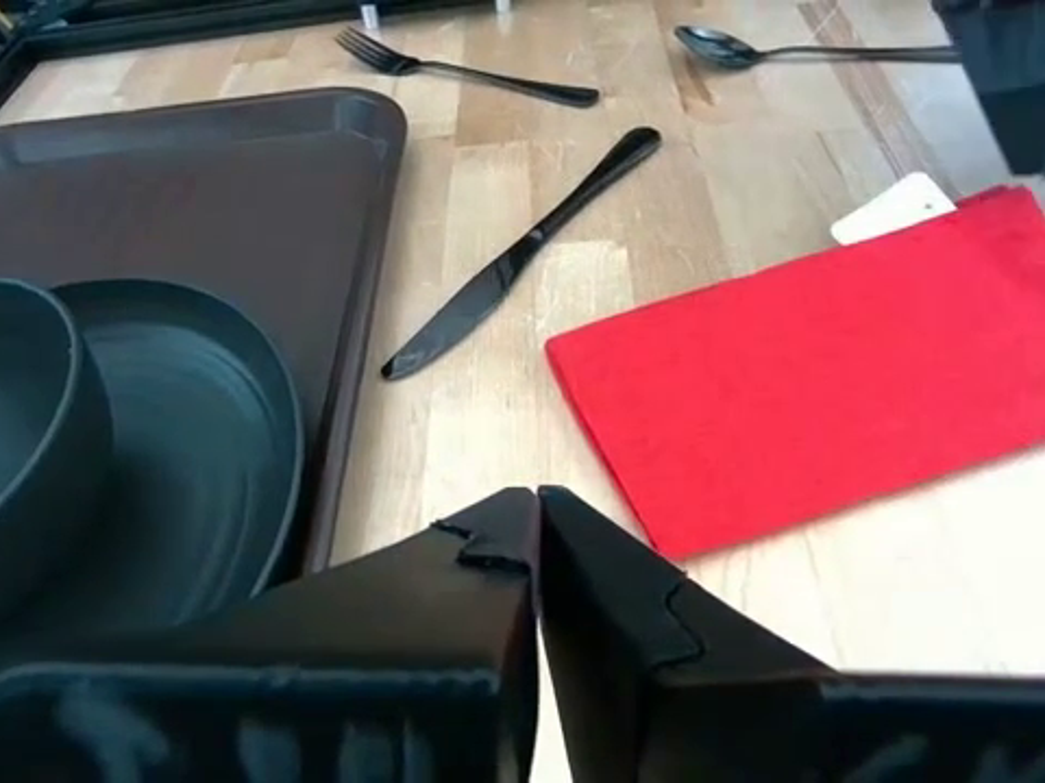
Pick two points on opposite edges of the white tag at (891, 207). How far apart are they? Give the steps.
Actual size ≈ 5.4 cm
Opposite edges: (832, 229), (940, 189)
Size in pixels = √((940 - 832)² + (229 - 189)²) = 115 px
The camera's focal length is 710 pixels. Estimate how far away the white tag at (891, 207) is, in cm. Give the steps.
Distance = focal length × actual size / size in pixels = 710 × 5.4 / 115 = 33.3 cm
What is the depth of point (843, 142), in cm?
39.0
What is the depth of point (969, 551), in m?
0.241
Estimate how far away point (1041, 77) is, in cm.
28.0
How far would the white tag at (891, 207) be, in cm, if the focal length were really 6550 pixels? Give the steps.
Distance = focal length × actual size / size in pixels = 6550 × 5.4 / 115 = 307.6 cm
